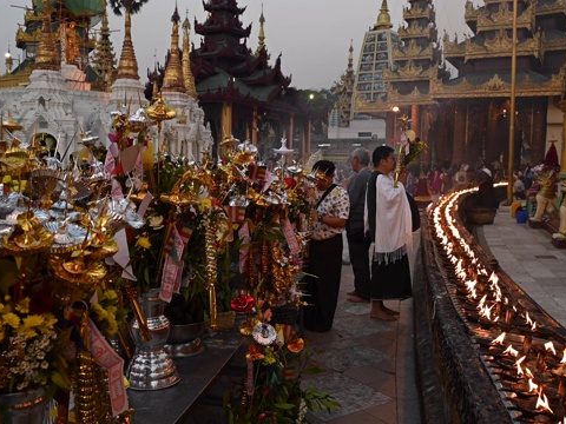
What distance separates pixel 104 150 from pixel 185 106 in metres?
15.7

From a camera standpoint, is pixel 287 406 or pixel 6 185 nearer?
pixel 6 185

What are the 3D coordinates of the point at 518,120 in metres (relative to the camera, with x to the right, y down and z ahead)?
(11.26, -4.38, 27.08)

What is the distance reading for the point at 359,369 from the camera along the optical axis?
4517mm

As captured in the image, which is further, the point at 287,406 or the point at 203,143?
the point at 203,143

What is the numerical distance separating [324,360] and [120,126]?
294cm

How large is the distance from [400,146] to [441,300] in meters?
3.05

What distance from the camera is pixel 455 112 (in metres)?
28.6

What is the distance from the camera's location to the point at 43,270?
4.90 ft

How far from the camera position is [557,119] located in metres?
25.9

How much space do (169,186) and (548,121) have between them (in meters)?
27.0

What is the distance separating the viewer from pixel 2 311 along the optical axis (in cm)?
134

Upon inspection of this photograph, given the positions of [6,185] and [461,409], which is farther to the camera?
[461,409]

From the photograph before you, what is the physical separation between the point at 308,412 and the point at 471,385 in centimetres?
161

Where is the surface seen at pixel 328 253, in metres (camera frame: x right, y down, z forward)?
(0.44, 0.40, 5.40)

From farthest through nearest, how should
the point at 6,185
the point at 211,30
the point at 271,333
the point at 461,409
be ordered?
the point at 211,30 → the point at 271,333 → the point at 461,409 → the point at 6,185

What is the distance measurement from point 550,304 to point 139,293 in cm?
541

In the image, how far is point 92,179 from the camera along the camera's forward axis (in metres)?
2.48

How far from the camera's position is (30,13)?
93.9 ft

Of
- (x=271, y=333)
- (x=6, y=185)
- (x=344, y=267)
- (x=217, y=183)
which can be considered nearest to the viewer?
(x=6, y=185)

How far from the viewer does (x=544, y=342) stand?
2.86 m

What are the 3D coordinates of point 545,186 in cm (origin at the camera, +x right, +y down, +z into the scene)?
(632, -61, 1364)

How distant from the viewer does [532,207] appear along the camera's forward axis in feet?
48.5
